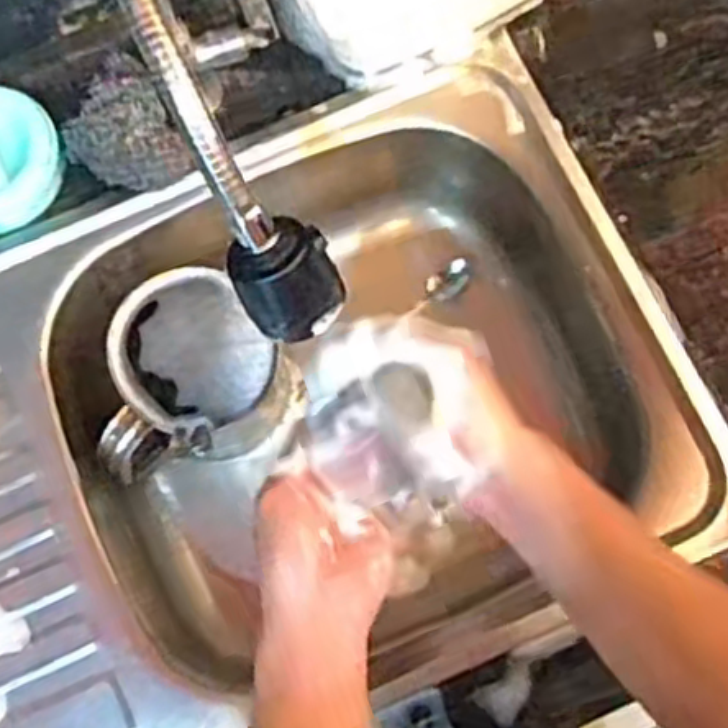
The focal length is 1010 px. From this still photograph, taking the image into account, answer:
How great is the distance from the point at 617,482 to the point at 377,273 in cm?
24.9

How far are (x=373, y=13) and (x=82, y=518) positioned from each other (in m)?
0.411

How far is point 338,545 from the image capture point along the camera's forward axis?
545 mm

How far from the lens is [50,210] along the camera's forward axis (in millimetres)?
735

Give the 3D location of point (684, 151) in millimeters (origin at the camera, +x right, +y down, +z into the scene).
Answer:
(229, -151, 719)

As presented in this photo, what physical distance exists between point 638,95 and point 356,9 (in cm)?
21.5

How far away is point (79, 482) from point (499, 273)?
363mm

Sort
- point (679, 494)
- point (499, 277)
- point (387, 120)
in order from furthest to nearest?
point (499, 277) → point (387, 120) → point (679, 494)

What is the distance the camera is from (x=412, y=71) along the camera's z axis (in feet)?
2.439

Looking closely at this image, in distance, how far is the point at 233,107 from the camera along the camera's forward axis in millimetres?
756

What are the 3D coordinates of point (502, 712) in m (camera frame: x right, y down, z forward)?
(0.085, 0.214, 0.618)

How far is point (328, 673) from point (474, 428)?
0.145m

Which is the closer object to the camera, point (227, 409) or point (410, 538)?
point (227, 409)

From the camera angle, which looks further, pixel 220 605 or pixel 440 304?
pixel 440 304

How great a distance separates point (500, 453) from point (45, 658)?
1.085 feet

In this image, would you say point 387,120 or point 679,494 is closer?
point 679,494

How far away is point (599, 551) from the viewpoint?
0.506 meters

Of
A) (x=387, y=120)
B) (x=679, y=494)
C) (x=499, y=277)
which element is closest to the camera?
(x=679, y=494)

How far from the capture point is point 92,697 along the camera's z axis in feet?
2.106

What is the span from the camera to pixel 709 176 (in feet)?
2.330

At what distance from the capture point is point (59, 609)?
65.7cm

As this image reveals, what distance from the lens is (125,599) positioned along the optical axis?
65.9cm

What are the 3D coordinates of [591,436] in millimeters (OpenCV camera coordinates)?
(174, 56, 773)
